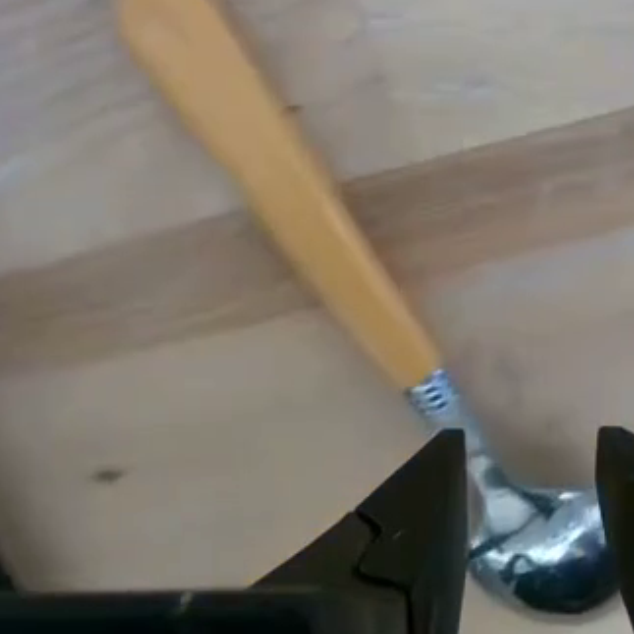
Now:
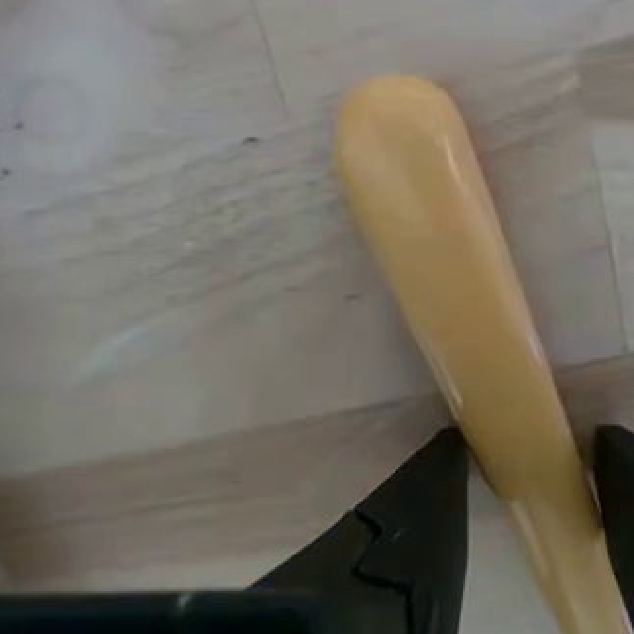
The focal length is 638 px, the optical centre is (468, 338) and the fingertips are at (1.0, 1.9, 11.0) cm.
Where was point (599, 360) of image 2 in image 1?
[390, 170]
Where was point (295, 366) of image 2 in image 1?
[156, 185]
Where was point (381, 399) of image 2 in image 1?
[227, 209]
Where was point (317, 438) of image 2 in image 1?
[181, 244]
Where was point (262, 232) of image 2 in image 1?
[116, 76]
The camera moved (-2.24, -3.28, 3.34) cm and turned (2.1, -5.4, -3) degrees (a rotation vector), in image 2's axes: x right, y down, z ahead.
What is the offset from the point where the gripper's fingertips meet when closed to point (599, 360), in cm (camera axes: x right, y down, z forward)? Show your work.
In image 1: (390, 170)
Lens distortion: small
Corrected for the turn = (390, 170) rotated by (-2.1, 5.4, 3) degrees = (459, 194)
Shift in y = 194 − 360 = -166 px
Pixels from centre = 194 − 338 = -144 px
Depth = (focal length × move down − pixels from centre × move ahead) ÷ shift = (638 × (-3.28) − (-144) × 3.34) ÷ (-166) = (-2092.64 − (-480.96)) ÷ (-166) = -1611.68 ÷ (-166) = 9.7 cm
Right of the camera = (x − centre x) × depth ÷ focal length = (599 − 468) × 9.7 ÷ 638 = 2.0 cm
Down from the camera = (y − centre y) × depth ÷ focal length = (360 − 338) × 9.7 ÷ 638 = 0.3 cm
Offset = (right, down, depth) − fingertips = (2.0, 0.3, 9.7) − (1.0, 1.9, 11.0) = (1.0, -1.6, -1.3) cm
Would closing now pinch that exact spot? no
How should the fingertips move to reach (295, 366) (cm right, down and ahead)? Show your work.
In image 1: (156, 185)
Lens distortion: small
Corrected for the turn = (156, 185) rotated by (-2.1, 5.4, 3) degrees = (237, 201)
Shift in y = 201 − 366 = -165 px
Pixels from centre = 201 − 338 = -137 px
Depth = (focal length × move down − pixels from centre × move ahead) ÷ shift = (638 × (-3.28) − (-137) × 3.34) ÷ (-165) = (-2092.64 − (-457.58)) ÷ (-165) = -1635.06 ÷ (-165) = 9.9 cm
Right of the camera = (x − centre x) × depth ÷ focal length = (295 − 468) × 9.9 ÷ 638 = -2.7 cm
Down from the camera = (y − centre y) × depth ÷ focal length = (366 − 338) × 9.9 ÷ 638 = 0.4 cm
Offset = (right, down, depth) − fingertips = (-2.7, 0.4, 9.9) − (1.0, 1.9, 11.0) = (-3.7, -1.5, -1.1) cm
Would closing now pinch that exact spot? maybe
